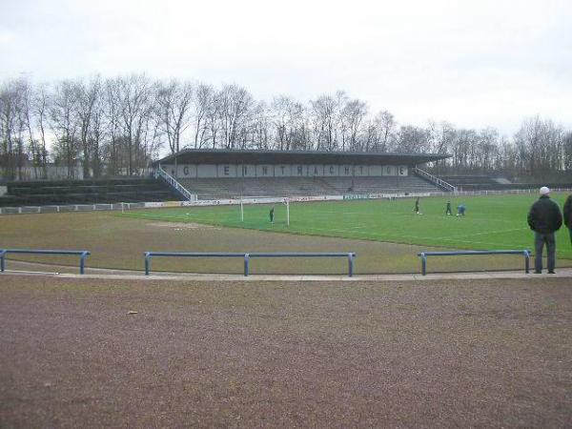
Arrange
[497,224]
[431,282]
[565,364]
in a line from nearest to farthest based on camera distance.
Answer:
[565,364]
[431,282]
[497,224]

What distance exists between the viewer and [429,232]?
29.1 metres

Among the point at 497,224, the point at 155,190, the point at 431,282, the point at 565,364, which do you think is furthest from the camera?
the point at 155,190

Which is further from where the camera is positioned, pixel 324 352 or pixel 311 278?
pixel 311 278

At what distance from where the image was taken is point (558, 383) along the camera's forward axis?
6105 millimetres

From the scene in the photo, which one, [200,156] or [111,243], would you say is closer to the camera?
[111,243]

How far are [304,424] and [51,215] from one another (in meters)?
48.5

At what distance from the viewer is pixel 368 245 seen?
78.3 feet

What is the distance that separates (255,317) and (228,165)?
71540mm

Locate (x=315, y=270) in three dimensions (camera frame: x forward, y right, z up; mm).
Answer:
(16469, 911, -1747)

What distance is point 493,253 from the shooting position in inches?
577

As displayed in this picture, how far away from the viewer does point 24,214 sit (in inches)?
2035

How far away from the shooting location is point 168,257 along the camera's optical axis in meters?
20.5

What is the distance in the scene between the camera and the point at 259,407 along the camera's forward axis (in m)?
5.45

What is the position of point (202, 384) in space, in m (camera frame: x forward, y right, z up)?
(6.06, -0.96, -1.96)

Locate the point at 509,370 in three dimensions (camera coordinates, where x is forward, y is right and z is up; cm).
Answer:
(657, 280, -195)

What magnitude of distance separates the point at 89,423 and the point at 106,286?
7871 millimetres

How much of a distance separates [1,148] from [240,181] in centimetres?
3521

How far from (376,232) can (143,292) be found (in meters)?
19.7

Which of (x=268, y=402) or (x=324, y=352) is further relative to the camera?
(x=324, y=352)

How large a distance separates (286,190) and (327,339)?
69408 mm

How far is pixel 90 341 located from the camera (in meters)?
7.70

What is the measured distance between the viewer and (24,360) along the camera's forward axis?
22.2ft
